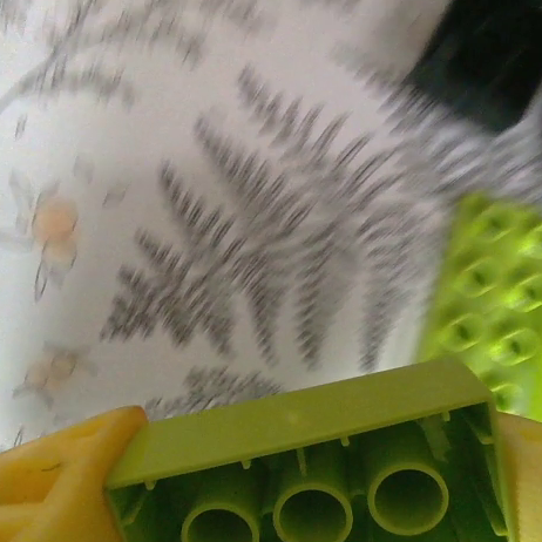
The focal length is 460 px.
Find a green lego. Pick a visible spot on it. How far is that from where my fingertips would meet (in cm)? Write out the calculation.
Where the fingertips would meet: pixel (316, 436), depth ≈ 9.4 cm
Green lego: pixel (383, 461), depth ≈ 7.2 cm
Forward = object depth - fingertip depth = 7.2 - 9.4 = -2.2 cm
Right of the fingertips ≈ 1.0 cm
Down from the fingertips ≈ -0.4 cm
Total distance = √(forward² + right² + down²) = √((-2.2)² + 1.0² + (-0.4)²) = 2.4 cm
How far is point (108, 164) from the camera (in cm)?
13.6
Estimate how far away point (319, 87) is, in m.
0.138
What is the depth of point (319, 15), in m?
0.137
